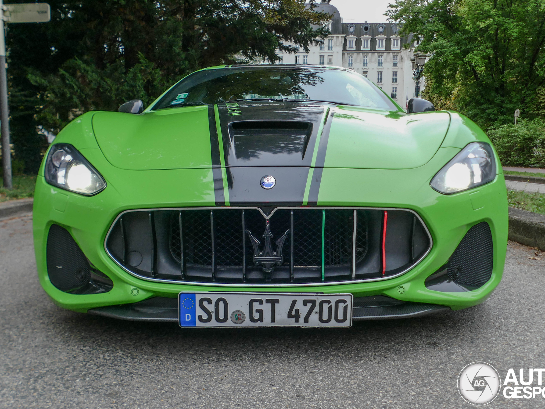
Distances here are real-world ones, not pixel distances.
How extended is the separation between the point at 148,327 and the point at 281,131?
1.06m

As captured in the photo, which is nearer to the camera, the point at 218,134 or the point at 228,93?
the point at 218,134

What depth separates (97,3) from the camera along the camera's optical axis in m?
9.42

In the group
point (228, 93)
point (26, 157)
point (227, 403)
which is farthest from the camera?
point (26, 157)

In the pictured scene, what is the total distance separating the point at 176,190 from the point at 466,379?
1.23m

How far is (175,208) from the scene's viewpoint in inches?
71.3

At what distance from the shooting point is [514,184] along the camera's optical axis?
10.6 metres

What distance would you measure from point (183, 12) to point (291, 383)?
41.0 ft

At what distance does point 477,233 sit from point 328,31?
16275 millimetres

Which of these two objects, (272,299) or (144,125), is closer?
(272,299)

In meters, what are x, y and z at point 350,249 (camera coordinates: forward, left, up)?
(1.86, -0.29, -0.17)

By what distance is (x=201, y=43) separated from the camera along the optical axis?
521 inches

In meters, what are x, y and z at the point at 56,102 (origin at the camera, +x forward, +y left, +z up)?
(8.90, 3.93, 1.86)

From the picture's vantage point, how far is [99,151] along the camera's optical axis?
6.89ft

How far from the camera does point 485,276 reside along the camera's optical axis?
77.3 inches

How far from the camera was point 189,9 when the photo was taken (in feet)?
40.8

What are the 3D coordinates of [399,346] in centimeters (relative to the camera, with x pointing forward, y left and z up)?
(198, -51, -57)

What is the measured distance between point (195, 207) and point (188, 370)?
1.95 feet

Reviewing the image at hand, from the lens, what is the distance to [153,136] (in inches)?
88.5

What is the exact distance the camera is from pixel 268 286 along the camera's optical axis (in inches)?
70.4

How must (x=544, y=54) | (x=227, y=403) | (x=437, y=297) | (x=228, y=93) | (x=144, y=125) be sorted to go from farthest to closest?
(x=544, y=54) > (x=228, y=93) > (x=144, y=125) > (x=437, y=297) > (x=227, y=403)

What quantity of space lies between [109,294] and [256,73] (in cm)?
206

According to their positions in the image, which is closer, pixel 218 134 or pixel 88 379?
pixel 88 379
